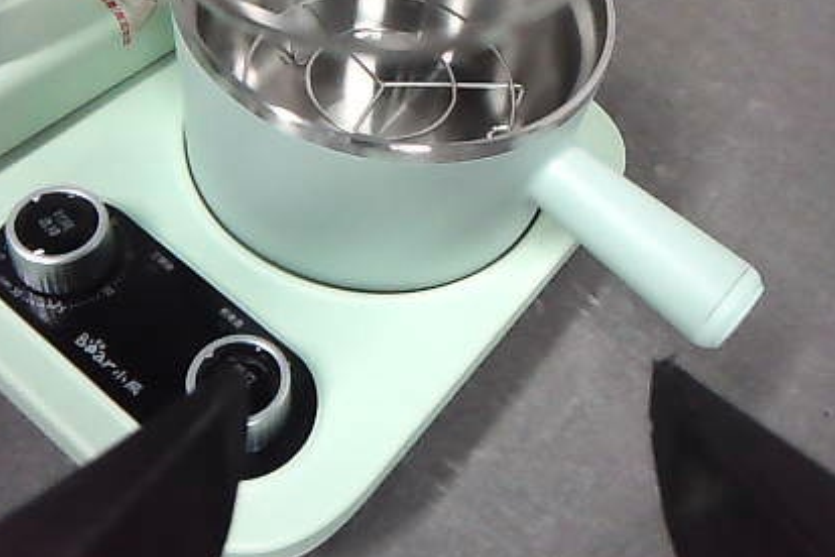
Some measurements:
Going 0.075 m along the direction the fingers point: short of the pot handle at (698, 285) still? Write 1 for yes and 0 for no.
1
How far does the pot handle at (698, 285) sit to either side of the jaws? Give it in m. Answer in a sentence.
With respect to the gripper tips, the lateral displacement of the pot handle at (698, 285) is 0.080 m to the right.
